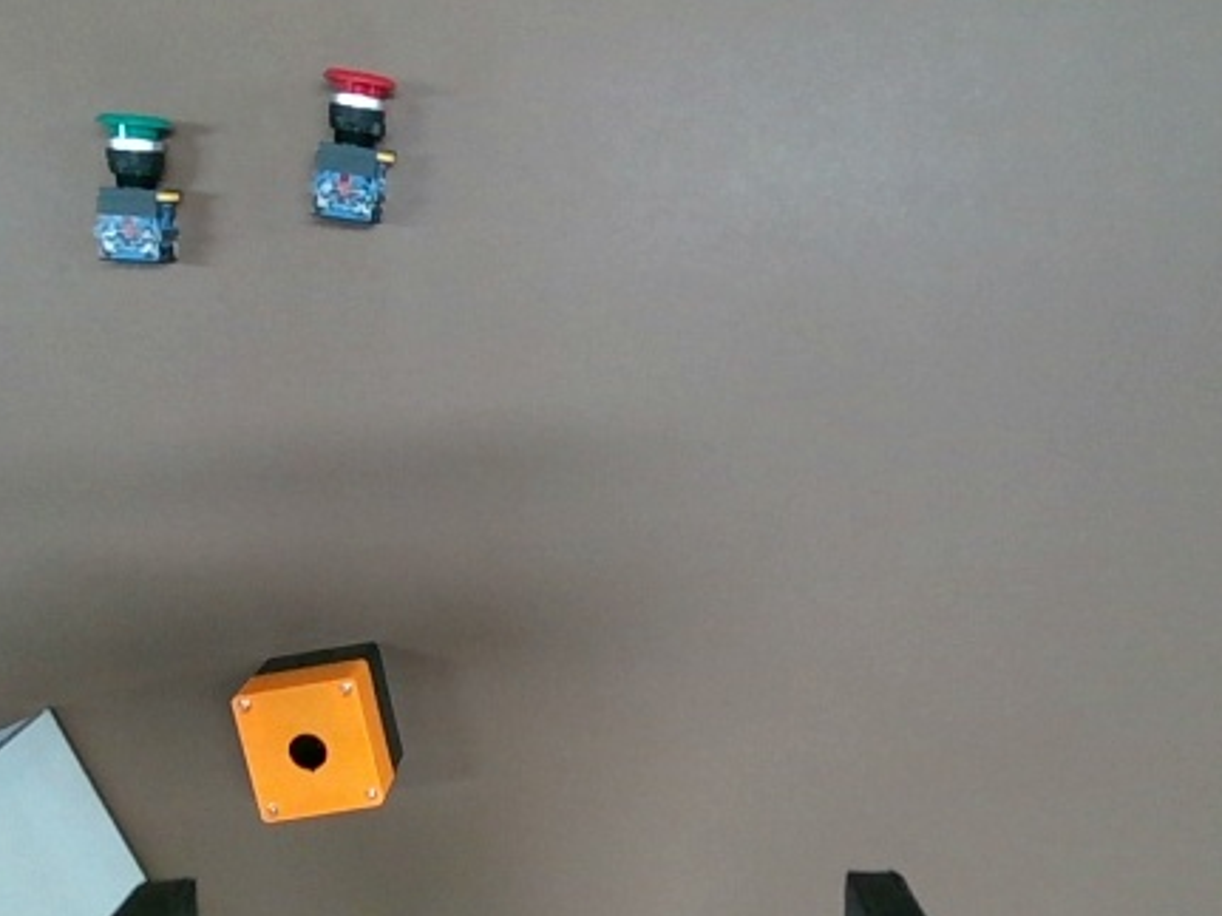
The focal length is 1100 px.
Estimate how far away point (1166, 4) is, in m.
0.59
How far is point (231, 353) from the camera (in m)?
0.63
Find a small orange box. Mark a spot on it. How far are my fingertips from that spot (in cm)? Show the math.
Where the fingertips would meet: at (524, 894), depth ~ 16.4 cm
Small orange box: at (316, 716), depth ~ 61.2 cm
Forward = object depth - fingertip depth = 61.2 - 16.4 = 44.8 cm
Right of the fingertips ~ -14.6 cm
Down from the fingertips ~ 6.4 cm
Total distance = sqrt(forward**2 + right**2 + down**2) = sqrt(44.8**2 + (-14.6)**2 + 6.4**2) = 47.6 cm
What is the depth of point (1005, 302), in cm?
62.1
